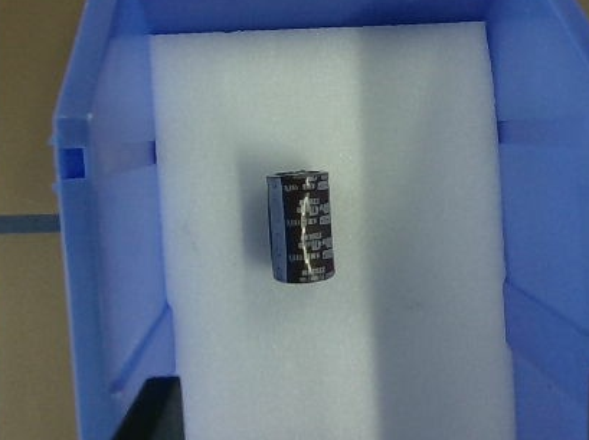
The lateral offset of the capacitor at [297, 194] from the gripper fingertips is 3 centimetres left.
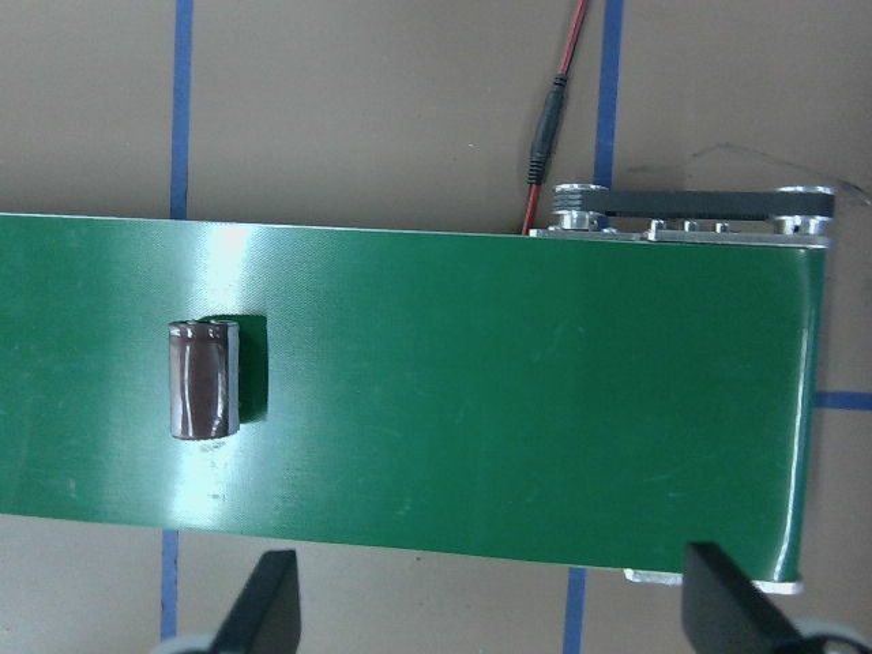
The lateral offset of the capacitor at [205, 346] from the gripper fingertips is 12 centimetres left.
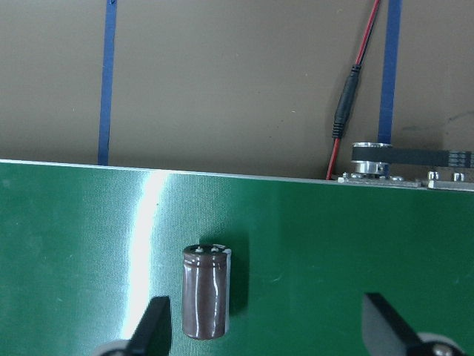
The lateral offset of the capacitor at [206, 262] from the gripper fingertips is 3 centimetres left.
